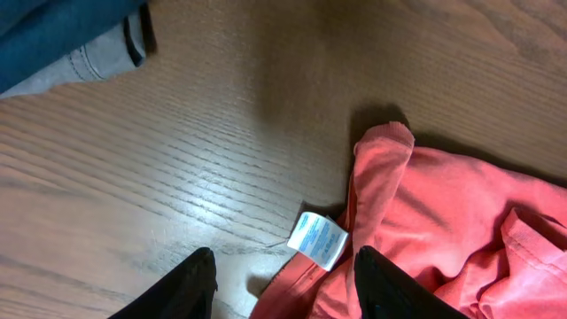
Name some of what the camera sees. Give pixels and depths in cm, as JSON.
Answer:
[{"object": "small white-and-blue care label", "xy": [316, 239], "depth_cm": 20.1}]

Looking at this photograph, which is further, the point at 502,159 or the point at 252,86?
the point at 502,159

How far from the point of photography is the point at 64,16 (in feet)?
0.415

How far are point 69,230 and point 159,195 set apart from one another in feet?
0.222

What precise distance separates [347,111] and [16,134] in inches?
8.28

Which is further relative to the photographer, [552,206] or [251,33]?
[552,206]

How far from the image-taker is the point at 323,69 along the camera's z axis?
0.601 feet

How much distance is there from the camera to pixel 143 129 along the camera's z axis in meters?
0.184

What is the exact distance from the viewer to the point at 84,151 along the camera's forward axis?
0.603 ft

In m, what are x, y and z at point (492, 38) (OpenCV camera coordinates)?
(0.135, -0.080, 0.186)

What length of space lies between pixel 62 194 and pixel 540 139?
335mm

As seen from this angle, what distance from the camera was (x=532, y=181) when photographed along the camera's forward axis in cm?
20.2

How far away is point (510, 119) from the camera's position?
201 mm

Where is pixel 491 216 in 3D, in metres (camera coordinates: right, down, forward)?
(0.145, 0.040, 0.201)

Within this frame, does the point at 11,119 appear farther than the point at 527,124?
No

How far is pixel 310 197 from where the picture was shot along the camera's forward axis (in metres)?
0.203

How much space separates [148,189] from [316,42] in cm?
14.6

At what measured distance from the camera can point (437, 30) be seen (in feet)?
0.599
